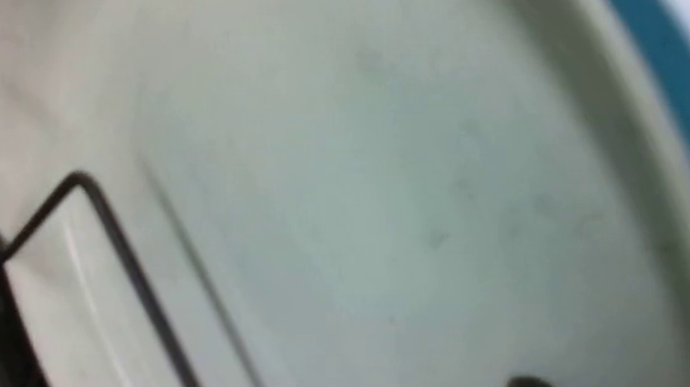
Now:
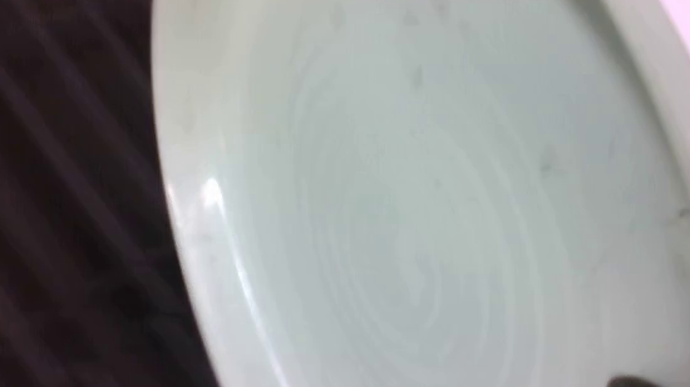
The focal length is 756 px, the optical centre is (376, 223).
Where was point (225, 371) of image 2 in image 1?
out of view
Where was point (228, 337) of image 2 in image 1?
out of view
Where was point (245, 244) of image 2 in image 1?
out of view
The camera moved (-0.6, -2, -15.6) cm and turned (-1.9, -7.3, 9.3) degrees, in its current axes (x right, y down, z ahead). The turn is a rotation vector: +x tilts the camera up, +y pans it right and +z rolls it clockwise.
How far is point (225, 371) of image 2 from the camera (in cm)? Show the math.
Same point in image 1: out of view, so can't triangulate
Depth ≈ 22.9 cm
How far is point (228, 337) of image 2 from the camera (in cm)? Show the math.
Same point in image 1: out of view, so can't triangulate
Depth ≈ 23.1 cm
